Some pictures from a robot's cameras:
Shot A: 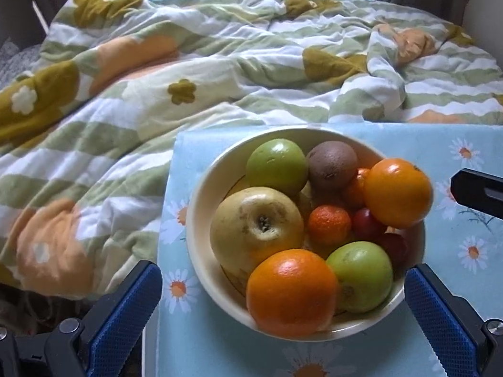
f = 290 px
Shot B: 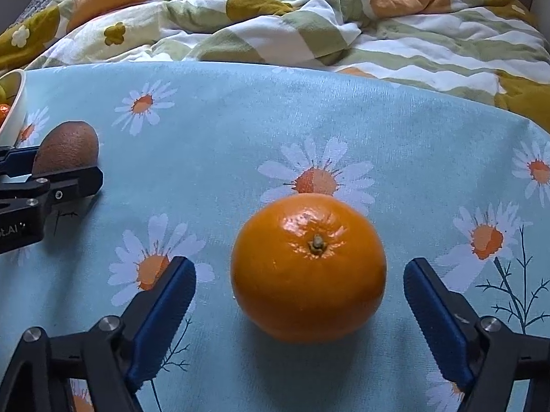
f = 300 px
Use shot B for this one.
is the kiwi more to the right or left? Left
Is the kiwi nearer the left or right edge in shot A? Right
